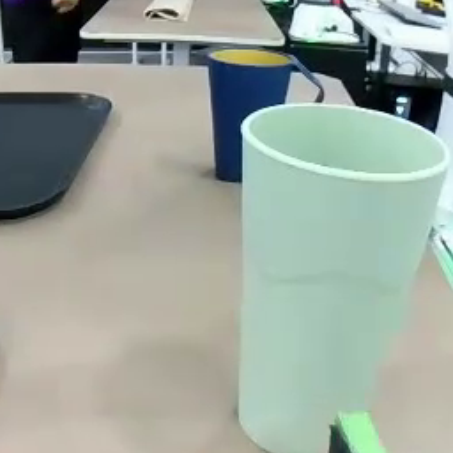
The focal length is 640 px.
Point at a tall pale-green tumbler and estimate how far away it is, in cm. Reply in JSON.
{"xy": [342, 181], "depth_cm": 21.9}
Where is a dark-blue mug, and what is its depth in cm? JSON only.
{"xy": [248, 80], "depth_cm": 53.6}
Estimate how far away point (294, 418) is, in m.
0.289
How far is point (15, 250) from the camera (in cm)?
48.1
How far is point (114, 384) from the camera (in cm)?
35.4
